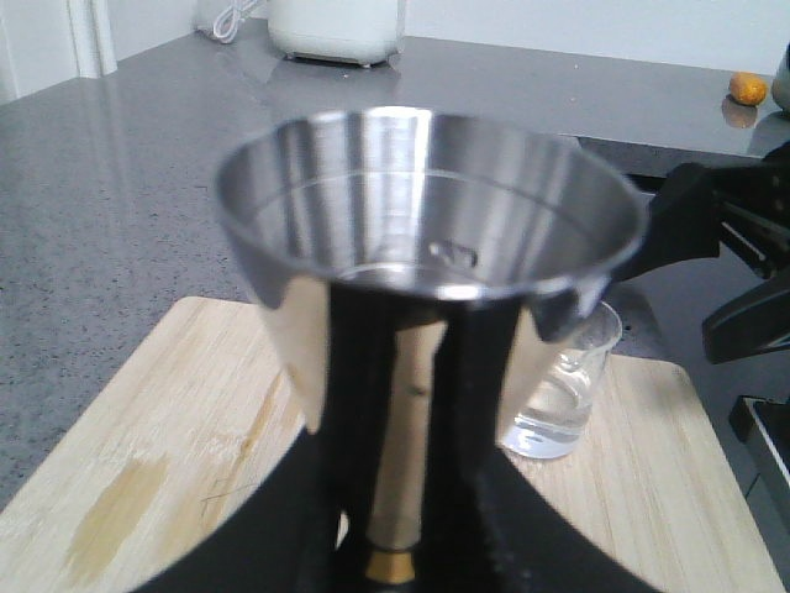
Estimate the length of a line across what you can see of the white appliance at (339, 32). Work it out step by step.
Real size: about 21.2 cm
Endpoints: (269, 32), (403, 32)
Size in pixels = 403 - 269 = 134 px
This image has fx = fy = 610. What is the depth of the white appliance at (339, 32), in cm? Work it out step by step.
Depth = focal length * real size / size in pixels = 610 * 21.2 / 134 = 96.5 cm
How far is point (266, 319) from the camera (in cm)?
7.7
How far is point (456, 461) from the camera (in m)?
0.074
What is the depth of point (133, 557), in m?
0.207
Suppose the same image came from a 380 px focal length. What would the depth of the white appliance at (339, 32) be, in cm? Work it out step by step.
Depth = focal length * real size / size in pixels = 380 * 21.2 / 134 = 60.1 cm
